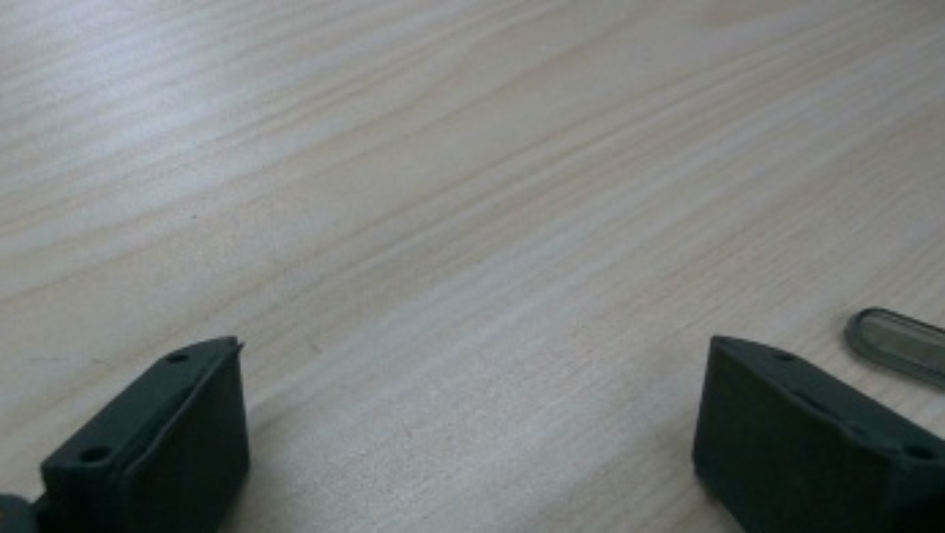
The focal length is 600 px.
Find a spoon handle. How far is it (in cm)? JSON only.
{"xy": [927, 356], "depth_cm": 11.3}
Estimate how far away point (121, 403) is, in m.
0.069
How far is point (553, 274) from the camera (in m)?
0.125
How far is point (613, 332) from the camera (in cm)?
11.9
